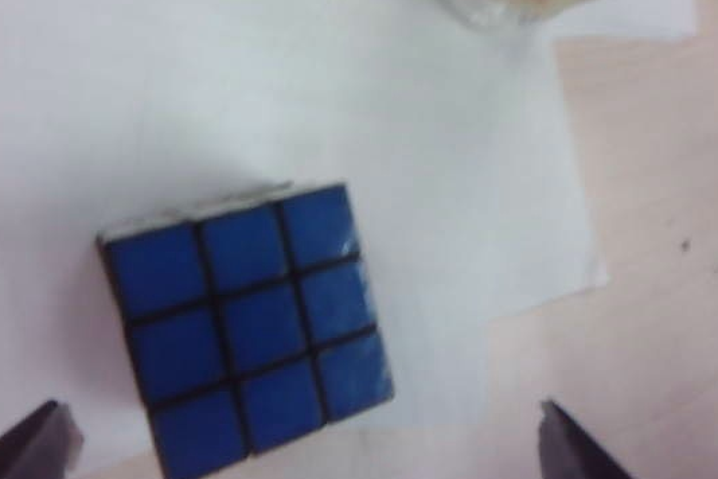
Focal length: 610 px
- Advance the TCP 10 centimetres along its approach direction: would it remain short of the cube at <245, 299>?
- No
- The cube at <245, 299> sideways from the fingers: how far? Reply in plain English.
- The left/right displacement of the cube at <245, 299> relative to the tool tip is 1.7 centimetres to the left.
